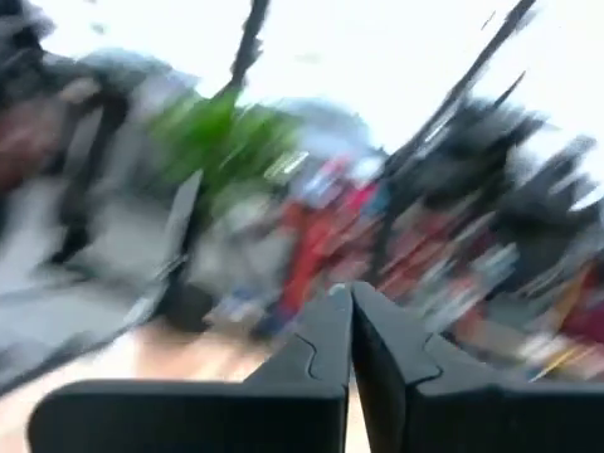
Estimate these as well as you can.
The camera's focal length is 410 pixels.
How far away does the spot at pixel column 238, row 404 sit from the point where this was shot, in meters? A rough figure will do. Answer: Estimated at 0.03 meters.
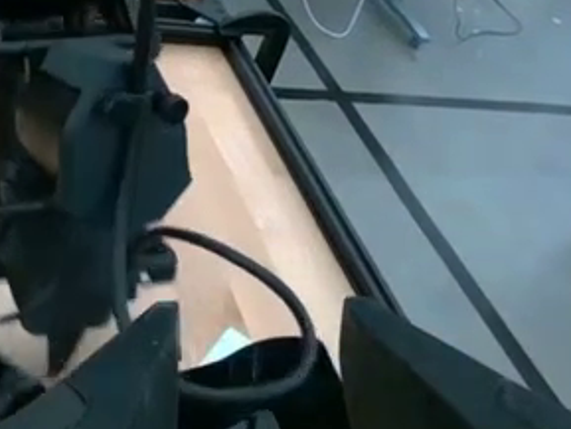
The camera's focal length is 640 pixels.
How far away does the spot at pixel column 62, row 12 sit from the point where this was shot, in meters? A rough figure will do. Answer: Estimated at 0.29 meters.
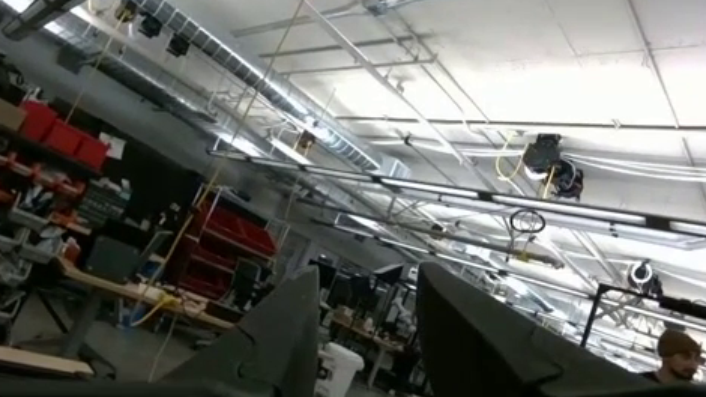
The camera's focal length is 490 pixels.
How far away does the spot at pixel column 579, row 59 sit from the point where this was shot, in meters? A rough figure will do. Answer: Estimated at 3.13 meters.
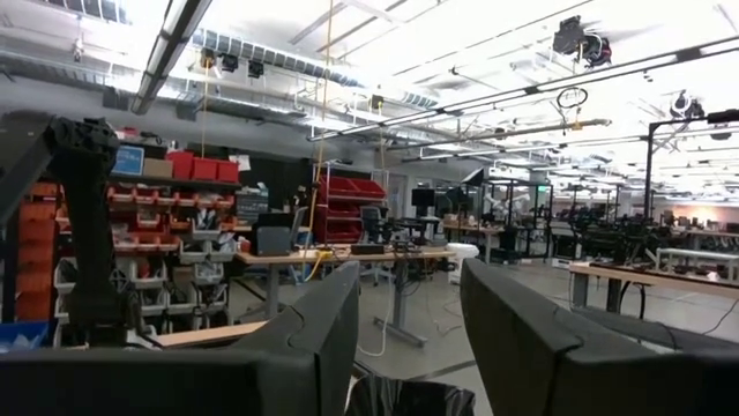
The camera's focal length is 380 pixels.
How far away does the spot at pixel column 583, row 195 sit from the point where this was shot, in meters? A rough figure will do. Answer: Estimated at 5.29 meters.
